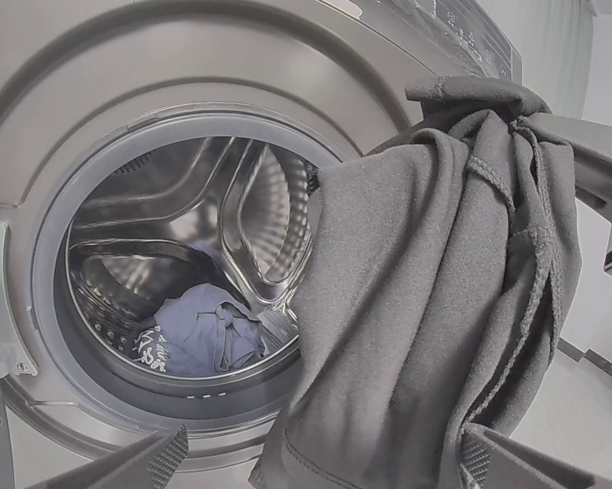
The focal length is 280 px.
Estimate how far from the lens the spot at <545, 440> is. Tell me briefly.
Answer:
About 685 mm from the camera.
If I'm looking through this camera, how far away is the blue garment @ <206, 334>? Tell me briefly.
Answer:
Close to 380 mm.
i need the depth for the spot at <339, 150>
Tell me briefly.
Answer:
About 228 mm from the camera.
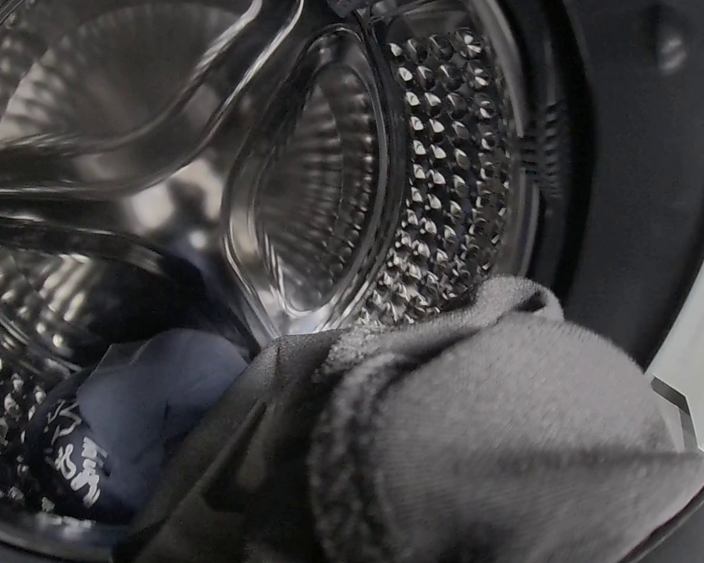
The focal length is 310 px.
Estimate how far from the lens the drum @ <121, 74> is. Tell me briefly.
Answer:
About 168 mm from the camera.
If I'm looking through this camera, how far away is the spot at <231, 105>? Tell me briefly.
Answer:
Close to 220 mm.
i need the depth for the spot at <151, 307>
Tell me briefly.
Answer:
About 280 mm from the camera.
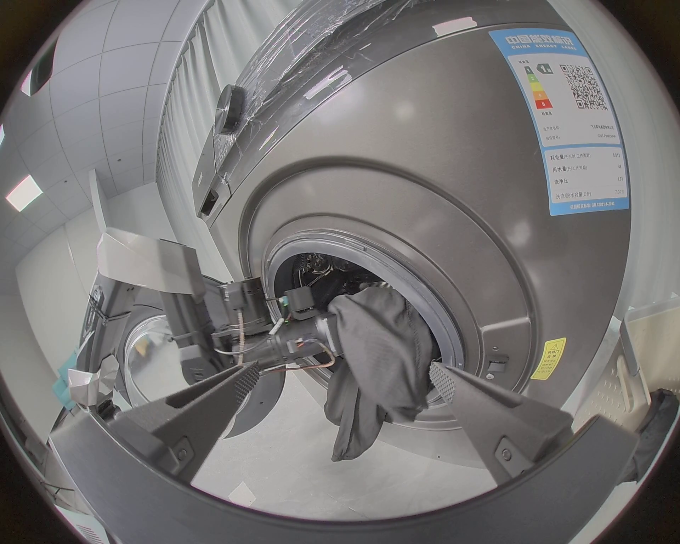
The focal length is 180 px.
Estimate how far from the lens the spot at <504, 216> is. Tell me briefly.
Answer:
About 83 mm from the camera.
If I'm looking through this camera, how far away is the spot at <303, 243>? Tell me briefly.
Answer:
Close to 199 mm.
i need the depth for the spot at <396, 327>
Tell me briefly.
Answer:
About 189 mm from the camera.
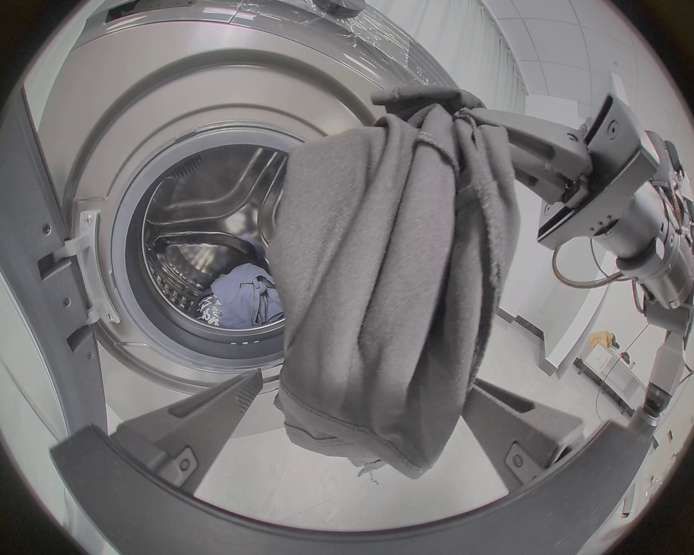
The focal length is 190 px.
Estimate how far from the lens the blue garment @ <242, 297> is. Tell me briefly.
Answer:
About 350 mm from the camera.
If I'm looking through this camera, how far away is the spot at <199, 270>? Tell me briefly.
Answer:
Close to 424 mm.
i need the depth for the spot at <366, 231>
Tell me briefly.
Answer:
About 75 mm from the camera.
